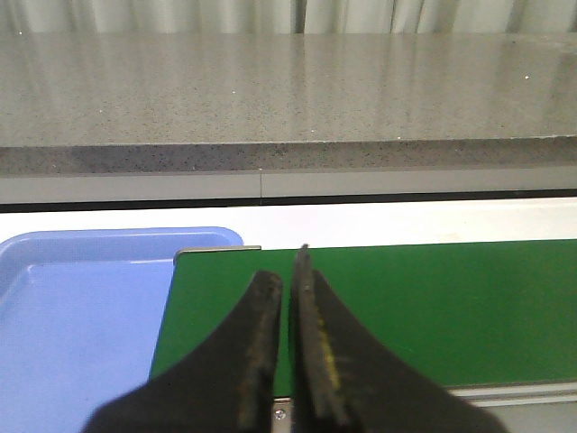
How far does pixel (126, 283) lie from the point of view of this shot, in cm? ~47.1 centimeters
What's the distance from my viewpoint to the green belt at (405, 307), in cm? ~35.2 centimeters
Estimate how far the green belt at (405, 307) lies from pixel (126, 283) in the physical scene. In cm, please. ~29.0 centimeters
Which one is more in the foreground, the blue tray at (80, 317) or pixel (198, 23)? the blue tray at (80, 317)
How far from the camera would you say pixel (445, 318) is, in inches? ~13.4 inches
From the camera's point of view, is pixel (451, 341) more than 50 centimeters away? no
